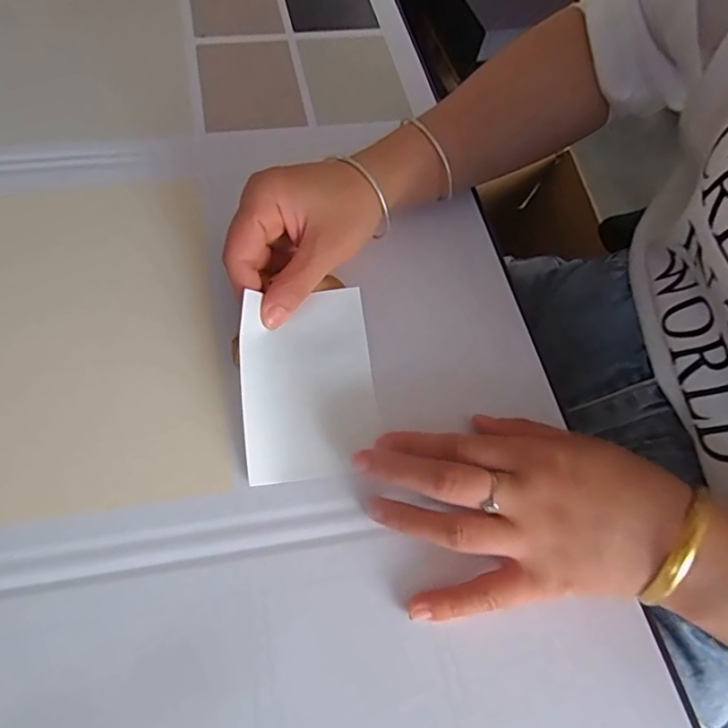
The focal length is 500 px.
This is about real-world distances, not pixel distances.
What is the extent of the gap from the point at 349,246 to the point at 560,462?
0.524 ft

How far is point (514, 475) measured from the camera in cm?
25.0

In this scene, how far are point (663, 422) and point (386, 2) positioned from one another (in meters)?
0.494

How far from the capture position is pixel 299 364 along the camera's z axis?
28.7 cm

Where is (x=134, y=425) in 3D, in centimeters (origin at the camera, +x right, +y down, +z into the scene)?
(-13.4, 3.6, 27.2)

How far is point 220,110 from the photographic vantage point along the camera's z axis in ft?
1.563

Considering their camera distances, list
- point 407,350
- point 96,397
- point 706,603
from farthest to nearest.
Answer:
point 407,350
point 96,397
point 706,603

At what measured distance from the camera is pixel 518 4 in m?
1.996

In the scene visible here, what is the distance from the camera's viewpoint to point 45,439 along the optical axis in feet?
0.840

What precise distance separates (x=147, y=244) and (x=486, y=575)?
295 mm

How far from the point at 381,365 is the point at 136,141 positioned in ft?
0.806

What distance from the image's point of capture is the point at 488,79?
35.5 cm

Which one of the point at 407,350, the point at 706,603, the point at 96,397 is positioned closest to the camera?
the point at 706,603

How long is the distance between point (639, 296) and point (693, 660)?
24.6 centimetres

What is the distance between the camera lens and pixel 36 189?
0.331m

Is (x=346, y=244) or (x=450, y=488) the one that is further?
(x=346, y=244)

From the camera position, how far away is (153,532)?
0.798ft

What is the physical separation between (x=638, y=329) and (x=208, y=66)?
1.342 feet

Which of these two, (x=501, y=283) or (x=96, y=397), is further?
(x=501, y=283)

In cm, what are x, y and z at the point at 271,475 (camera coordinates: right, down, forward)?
(-5.2, 6.2, 26.6)

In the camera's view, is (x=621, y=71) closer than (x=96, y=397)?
No

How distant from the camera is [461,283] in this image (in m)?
0.369

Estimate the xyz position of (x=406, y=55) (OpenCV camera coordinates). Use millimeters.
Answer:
(42, -340, 575)
